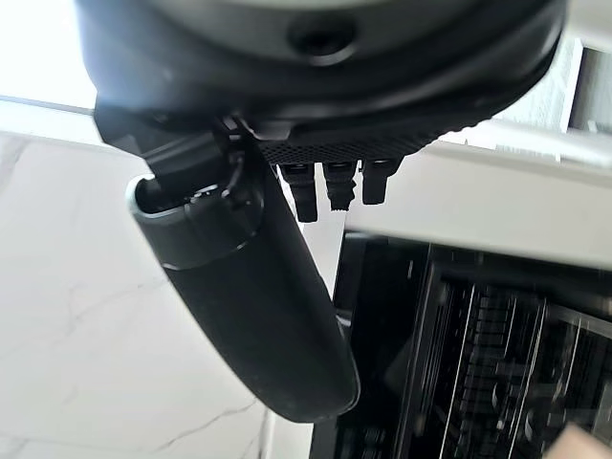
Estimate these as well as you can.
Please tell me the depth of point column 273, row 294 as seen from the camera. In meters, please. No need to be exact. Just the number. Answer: 0.07
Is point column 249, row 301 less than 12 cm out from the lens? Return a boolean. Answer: true
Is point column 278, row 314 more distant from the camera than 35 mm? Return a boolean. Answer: true
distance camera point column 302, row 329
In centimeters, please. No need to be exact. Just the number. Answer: 7
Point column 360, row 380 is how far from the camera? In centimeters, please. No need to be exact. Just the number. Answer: 32
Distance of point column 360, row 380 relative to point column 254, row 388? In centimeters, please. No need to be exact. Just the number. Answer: 27
